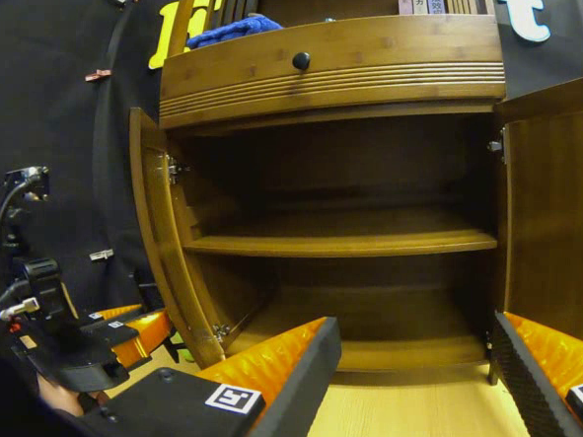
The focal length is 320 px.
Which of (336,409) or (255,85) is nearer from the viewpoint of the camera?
(255,85)

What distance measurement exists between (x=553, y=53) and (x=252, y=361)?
1.332 meters

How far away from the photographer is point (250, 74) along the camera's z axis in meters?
0.443

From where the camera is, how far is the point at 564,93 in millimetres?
178

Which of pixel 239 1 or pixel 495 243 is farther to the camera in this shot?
pixel 239 1

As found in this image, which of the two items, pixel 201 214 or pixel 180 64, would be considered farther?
pixel 201 214

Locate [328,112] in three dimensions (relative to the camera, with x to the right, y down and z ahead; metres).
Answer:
(0.048, -0.172, 0.433)

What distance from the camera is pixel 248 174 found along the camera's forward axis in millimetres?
880

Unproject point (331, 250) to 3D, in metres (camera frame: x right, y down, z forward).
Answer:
(0.063, 0.057, 0.500)

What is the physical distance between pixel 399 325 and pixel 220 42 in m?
0.769

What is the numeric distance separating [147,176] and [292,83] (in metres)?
0.282

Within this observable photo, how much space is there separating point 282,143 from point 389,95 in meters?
0.524

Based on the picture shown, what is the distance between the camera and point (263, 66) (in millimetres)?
433

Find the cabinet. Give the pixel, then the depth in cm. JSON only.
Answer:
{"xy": [333, 67], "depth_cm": 40.0}

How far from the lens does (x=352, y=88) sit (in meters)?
0.399

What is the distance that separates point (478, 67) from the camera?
333 mm

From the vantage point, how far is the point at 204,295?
632 millimetres

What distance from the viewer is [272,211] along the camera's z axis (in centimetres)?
88.9
